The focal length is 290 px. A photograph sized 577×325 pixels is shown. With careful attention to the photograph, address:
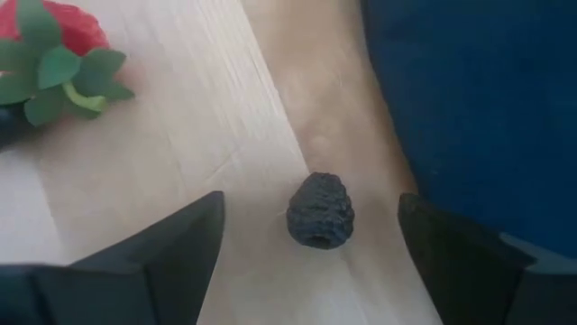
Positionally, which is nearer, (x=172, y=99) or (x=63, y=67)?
(x=63, y=67)

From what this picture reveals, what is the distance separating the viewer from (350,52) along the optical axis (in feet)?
0.406

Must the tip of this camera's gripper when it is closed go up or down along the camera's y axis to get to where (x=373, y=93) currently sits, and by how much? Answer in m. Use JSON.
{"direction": "up", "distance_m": 0.047}

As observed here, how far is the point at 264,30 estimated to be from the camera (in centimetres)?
12.1

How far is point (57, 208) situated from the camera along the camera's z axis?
10.2 cm

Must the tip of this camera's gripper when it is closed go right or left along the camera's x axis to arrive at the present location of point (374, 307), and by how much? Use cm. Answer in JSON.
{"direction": "right", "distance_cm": 2.2}

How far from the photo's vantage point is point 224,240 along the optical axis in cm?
10.6

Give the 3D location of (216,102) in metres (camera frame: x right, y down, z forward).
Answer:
(-0.027, -0.023, 0.114)

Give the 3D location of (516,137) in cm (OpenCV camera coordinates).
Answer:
(8.4, -0.9, 10.6)

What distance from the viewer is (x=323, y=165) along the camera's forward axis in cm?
11.4

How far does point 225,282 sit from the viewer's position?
0.104m

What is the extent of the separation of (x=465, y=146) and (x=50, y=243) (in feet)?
0.492

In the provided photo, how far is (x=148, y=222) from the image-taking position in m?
0.104

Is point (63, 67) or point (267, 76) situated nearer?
point (63, 67)

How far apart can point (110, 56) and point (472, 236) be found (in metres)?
0.119

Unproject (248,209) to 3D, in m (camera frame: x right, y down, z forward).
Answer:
(-0.014, 0.018, 0.109)

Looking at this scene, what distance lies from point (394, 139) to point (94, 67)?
110mm

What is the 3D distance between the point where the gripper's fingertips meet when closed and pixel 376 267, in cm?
3.2

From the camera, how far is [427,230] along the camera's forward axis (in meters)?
0.089

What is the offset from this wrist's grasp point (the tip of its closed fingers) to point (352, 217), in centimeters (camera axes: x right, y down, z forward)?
(1.1, -0.1, -1.4)

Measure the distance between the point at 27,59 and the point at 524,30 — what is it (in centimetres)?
16.9

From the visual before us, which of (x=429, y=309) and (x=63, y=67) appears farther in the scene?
(x=429, y=309)

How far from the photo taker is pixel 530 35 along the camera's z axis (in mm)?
112
